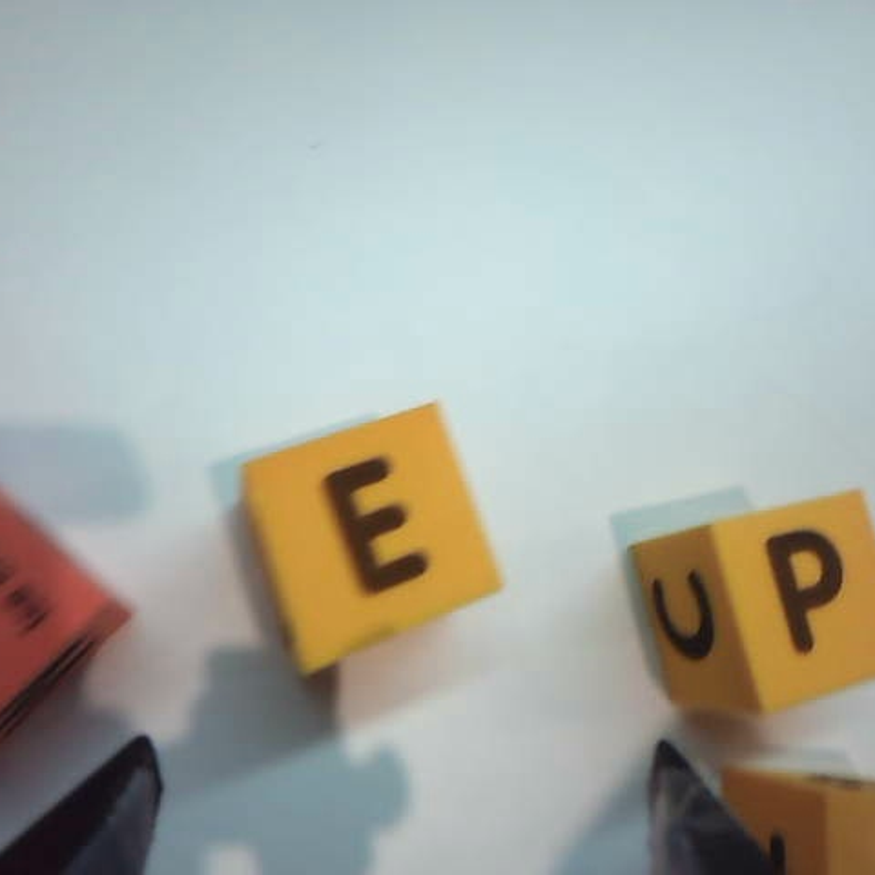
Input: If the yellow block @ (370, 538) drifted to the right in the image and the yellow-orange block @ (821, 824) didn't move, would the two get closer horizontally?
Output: yes
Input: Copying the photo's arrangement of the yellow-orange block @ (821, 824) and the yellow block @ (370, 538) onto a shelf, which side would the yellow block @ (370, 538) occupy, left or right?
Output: left
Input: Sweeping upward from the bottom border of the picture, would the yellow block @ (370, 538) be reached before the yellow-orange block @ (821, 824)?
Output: no
